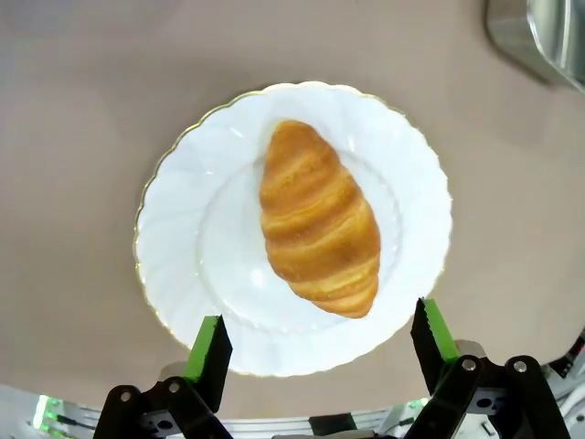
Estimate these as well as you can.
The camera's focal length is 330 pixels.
The camera is separated from the matte brown worktop at x=72, y=91 by 6.1 inches.
Point x=410, y=323 lies at roughly 11.4 inches from the camera.
The distance between the lens and the bread at x=318, y=219 is 6.9 inches.
The range from the camera to point x=280, y=33 is 6.7 inches.
